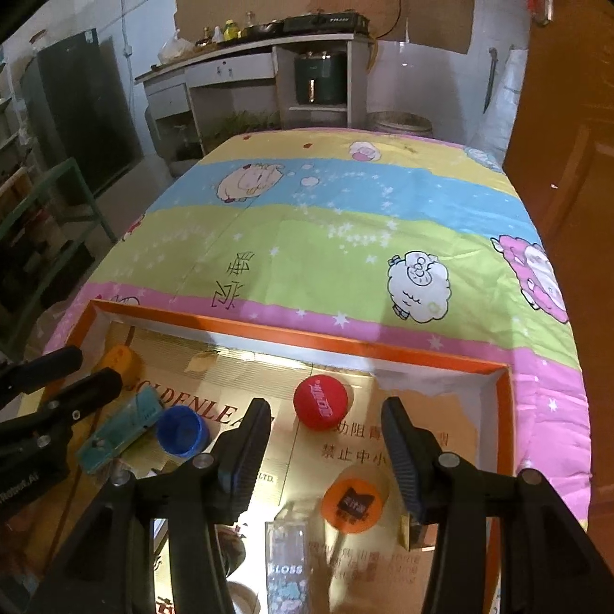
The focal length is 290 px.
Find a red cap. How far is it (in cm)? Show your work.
Pixel: (320, 402)
Opposite edges: (317, 374), (326, 431)
Size in the image = √((326 − 317)² + (431 − 374)²) = 58 px
Real size ≈ 3.1 cm
Depth = focal length × real size / size in the image = 290 × 3.1 / 58 = 15.5 cm
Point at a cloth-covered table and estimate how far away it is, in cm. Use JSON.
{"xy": [355, 226], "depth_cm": 25.2}
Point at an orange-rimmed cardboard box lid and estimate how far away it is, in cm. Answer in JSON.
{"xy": [302, 336], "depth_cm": 15.4}
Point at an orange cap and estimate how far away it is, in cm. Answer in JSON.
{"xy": [353, 506], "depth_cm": 12.0}
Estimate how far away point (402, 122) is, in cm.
109.9
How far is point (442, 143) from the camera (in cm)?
38.6
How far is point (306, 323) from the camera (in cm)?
19.5
